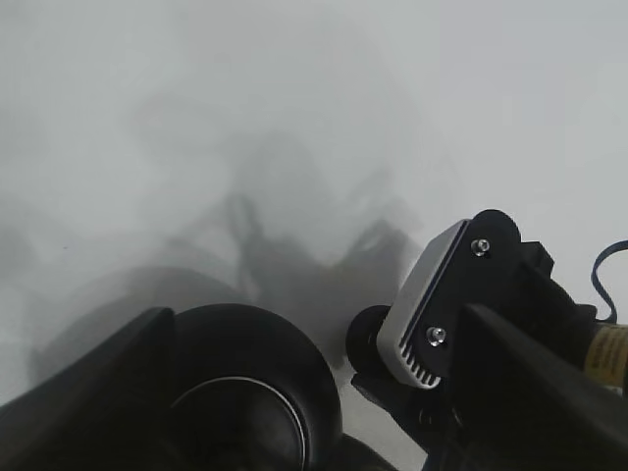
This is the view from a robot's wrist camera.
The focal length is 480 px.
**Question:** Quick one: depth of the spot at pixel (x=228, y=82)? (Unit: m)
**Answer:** It's about 0.353 m away.

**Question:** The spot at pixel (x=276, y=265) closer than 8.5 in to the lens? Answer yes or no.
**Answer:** No

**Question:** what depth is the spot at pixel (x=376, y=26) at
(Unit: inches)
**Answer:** About 15.2 in from the camera.

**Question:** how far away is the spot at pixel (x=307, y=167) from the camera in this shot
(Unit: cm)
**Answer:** Roughly 36.2 cm.

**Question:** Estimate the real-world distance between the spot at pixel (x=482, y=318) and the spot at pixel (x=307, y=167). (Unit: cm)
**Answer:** Roughly 26.4 cm in a straight line.

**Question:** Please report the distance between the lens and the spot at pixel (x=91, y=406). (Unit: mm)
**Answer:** Depth: 77 mm.

